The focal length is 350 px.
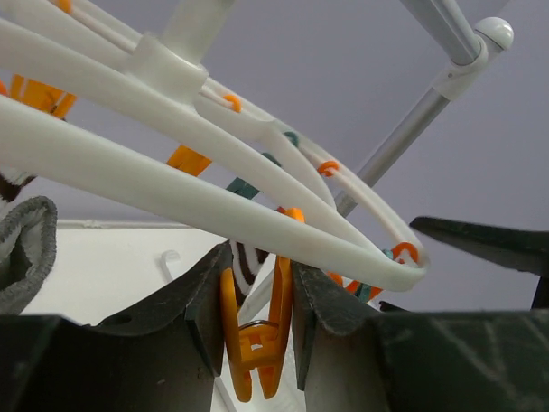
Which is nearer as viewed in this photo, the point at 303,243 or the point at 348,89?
the point at 303,243

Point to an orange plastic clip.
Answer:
[252,352]

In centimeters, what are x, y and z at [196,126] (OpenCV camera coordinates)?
(-2.4, -2.5, 11.0)

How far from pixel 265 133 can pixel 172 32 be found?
0.273 ft

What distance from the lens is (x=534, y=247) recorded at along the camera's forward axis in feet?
0.455

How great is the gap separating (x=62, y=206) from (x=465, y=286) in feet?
2.467

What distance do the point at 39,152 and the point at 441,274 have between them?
2.604 ft

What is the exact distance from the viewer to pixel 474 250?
0.539 ft

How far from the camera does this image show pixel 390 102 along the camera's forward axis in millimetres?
752

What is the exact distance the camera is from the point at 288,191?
127mm

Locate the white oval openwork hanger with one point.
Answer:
[207, 203]

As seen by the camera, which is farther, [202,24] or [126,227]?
[126,227]

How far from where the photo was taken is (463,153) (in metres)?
0.721

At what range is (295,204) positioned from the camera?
0.420 ft

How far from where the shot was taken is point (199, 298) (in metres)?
0.089

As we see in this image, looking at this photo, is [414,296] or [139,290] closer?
[139,290]

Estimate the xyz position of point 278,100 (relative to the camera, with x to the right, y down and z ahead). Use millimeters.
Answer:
(7, -178, 602)

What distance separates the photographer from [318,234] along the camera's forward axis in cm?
11.0

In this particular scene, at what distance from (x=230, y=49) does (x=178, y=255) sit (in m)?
0.362
